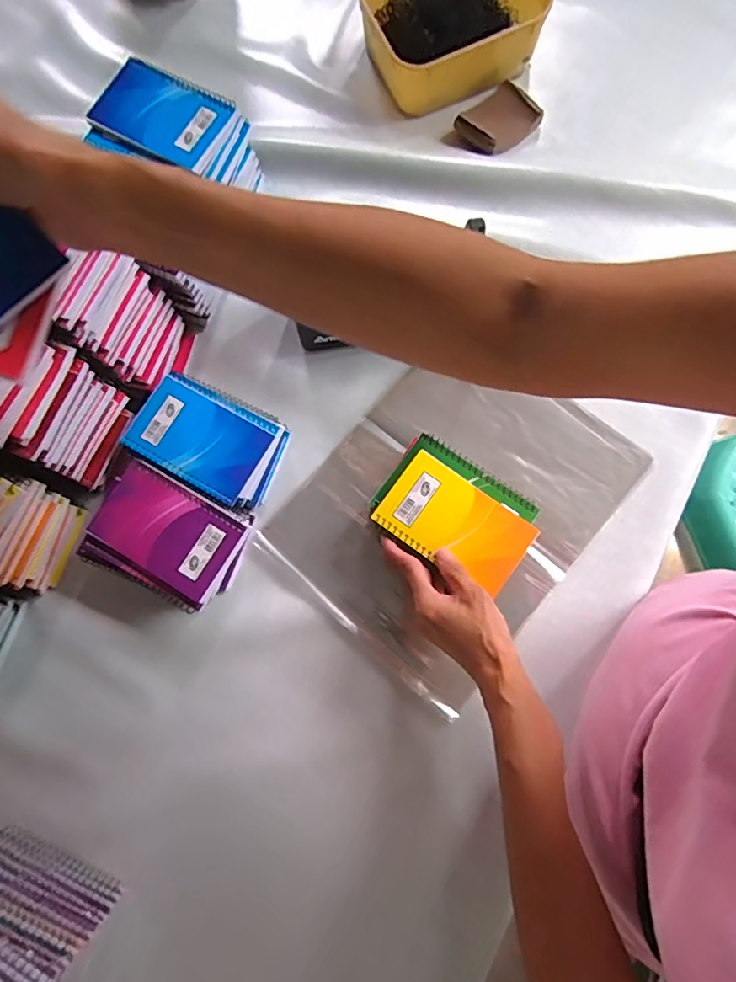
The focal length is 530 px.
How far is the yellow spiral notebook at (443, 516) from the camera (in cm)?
48.0
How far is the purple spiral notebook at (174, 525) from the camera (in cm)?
48.9
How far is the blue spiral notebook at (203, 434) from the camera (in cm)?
52.1
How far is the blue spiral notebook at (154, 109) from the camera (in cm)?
53.0
